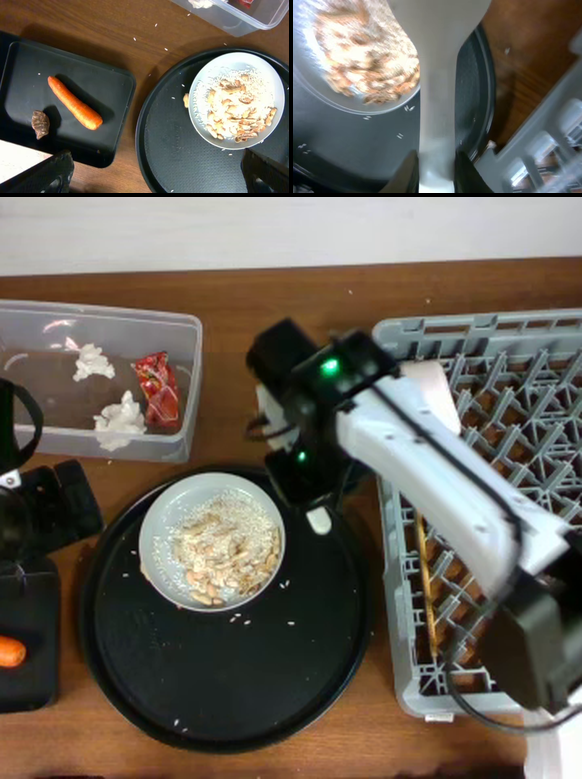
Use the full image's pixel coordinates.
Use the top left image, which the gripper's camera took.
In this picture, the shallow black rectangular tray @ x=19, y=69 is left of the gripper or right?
Left
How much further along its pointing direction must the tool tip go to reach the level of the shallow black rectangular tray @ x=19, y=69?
Around 25.5 cm
